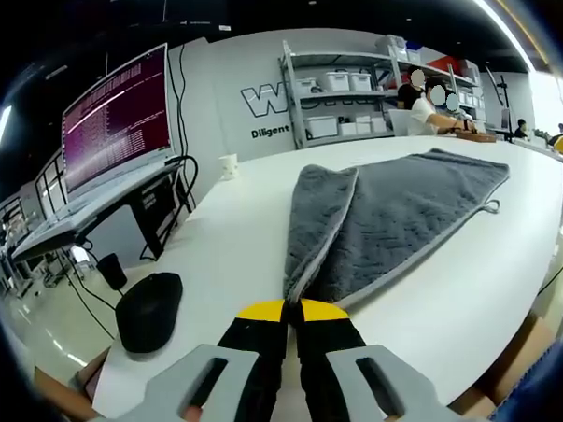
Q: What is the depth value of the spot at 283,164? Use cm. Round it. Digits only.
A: 76
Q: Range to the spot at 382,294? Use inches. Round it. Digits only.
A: 5
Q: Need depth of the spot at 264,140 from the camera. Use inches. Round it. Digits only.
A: 105
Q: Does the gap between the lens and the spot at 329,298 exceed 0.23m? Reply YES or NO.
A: NO
